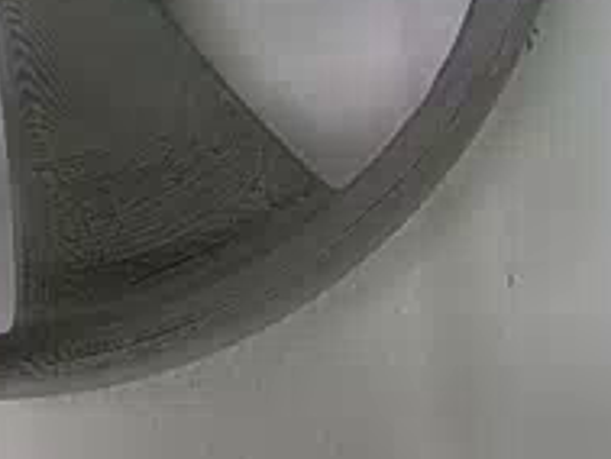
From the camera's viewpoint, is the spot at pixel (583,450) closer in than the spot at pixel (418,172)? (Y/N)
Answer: N.
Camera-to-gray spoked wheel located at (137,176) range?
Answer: Estimated at 0.191 m.
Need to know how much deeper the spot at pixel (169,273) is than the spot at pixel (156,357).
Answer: It's 0.030 m farther away.
